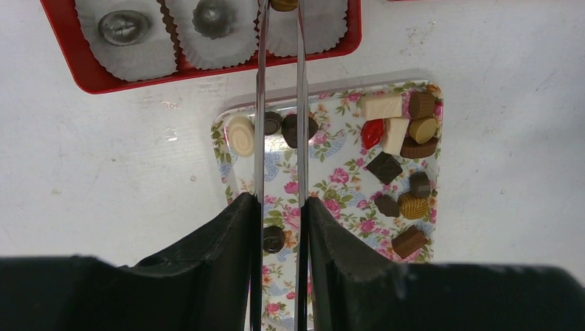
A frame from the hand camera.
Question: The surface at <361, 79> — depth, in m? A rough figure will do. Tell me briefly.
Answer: Looking through the camera, the surface at <361, 79> is about 0.29 m away.

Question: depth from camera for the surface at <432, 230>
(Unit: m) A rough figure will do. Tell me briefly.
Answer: Measured from the camera, the surface at <432, 230> is 0.36 m away.

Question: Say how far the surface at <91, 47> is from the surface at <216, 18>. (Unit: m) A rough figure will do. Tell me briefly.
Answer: The real-world distance between the surface at <91, 47> and the surface at <216, 18> is approximately 0.10 m.

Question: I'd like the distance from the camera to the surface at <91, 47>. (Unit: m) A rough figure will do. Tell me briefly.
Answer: From the viewpoint of this photo, the surface at <91, 47> is 0.24 m away.

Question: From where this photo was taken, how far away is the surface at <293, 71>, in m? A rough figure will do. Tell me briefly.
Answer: The distance between the lens and the surface at <293, 71> is 0.28 m.

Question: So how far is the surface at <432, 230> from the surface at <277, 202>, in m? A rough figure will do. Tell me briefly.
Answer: The distance from the surface at <432, 230> to the surface at <277, 202> is 0.18 m.

